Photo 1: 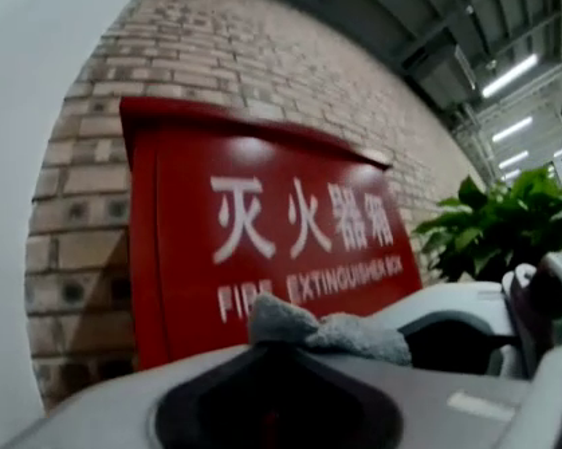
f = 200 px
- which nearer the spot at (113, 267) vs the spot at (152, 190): spot at (152, 190)
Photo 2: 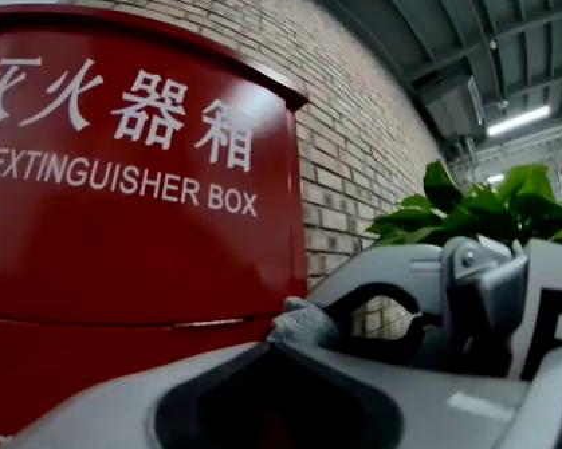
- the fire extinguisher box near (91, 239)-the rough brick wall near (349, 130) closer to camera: fire extinguisher box
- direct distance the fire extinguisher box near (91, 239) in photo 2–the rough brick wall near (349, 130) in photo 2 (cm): 83.4
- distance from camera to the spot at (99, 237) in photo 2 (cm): 8.4
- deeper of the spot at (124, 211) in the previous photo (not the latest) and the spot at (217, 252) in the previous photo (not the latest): spot at (124, 211) in the previous photo (not the latest)
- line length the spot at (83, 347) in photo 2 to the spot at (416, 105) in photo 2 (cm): 352.4
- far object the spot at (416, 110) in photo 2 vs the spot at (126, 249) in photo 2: spot at (416, 110) in photo 2
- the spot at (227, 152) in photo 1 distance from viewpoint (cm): 16.0
